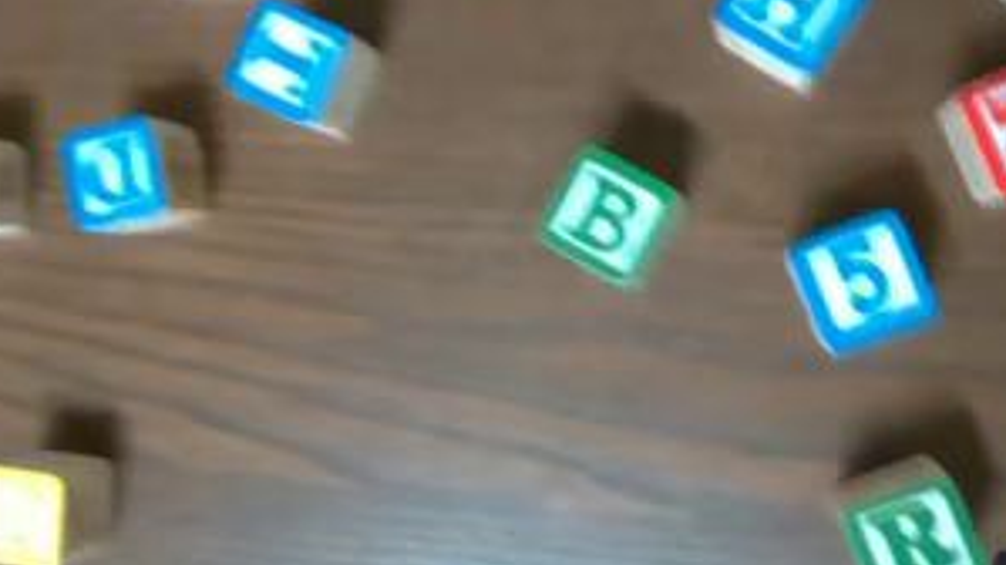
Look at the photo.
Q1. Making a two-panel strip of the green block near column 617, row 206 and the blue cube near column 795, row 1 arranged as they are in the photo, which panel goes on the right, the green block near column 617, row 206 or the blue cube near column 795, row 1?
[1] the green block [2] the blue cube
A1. 2

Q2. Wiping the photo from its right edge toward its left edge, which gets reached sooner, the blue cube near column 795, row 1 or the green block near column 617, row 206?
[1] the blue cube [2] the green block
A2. 1

